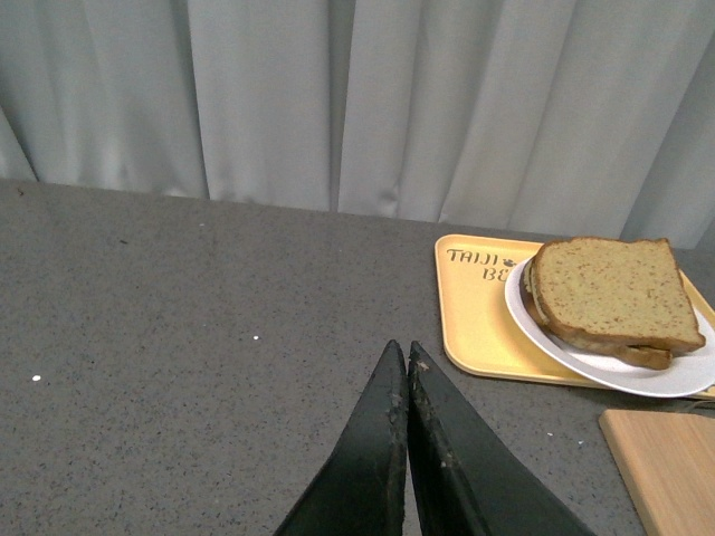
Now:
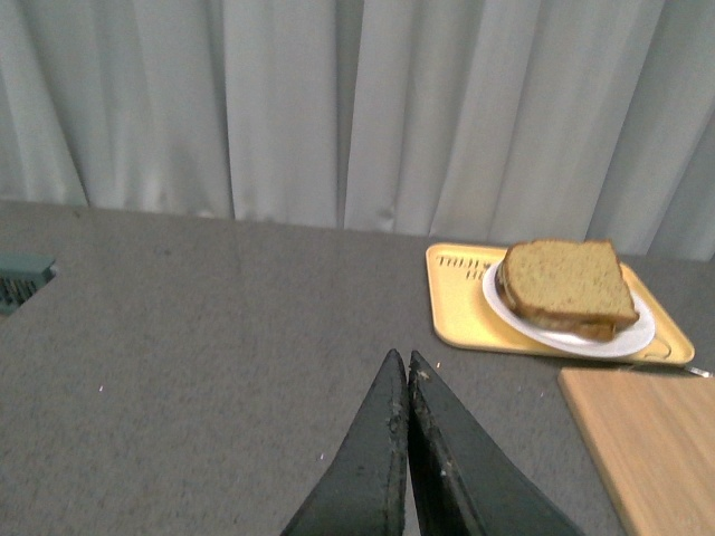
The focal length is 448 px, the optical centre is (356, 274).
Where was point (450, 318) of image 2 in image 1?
[464, 334]
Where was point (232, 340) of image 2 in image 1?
[192, 361]
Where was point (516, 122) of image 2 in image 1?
[553, 86]
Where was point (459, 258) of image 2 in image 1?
[475, 252]
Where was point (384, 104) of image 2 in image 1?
[389, 60]
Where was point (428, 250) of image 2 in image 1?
[438, 242]
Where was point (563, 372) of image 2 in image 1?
[607, 412]
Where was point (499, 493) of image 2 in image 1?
on the gripper
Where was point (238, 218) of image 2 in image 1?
[213, 197]
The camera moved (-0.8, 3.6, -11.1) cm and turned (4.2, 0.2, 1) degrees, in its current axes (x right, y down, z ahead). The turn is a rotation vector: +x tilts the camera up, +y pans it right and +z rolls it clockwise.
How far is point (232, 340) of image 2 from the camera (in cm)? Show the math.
Match in image 1: (192, 361)
Lens distortion: small
Without the rotation = (192, 361) rotated by (-4.2, -0.2, -1) degrees = (189, 399)
Disparity in y = 399 - 340 = 59 px
Pixels from centre = 399 - 274 = 125 px
Depth = (focal length × move down - pixels from centre × move ahead) / disparity = (448 × 3.6 - 125 × (-11.1)) / 59 = (1612.8 - (-1387.5)) / 59 = 3000.3 / 59 = 50.9 cm
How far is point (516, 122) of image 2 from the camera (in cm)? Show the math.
Match in image 1: (553, 86)
Lens distortion: small
Without the rotation = (553, 86) rotated by (-4.2, -0.2, -1) degrees = (543, 121)
Disparity in x = 543 - 516 = 27 px
Pixels from centre = 543 - 356 = 187 px
Depth = (focal length × move right - pixels from centre × move ahead) / disparity = (448 × (-0.8) - 187 × (-11.1)) / 27 = (-358.4 - (-2075.7)) / 27 = 1717.3 / 27 = 63.6 cm
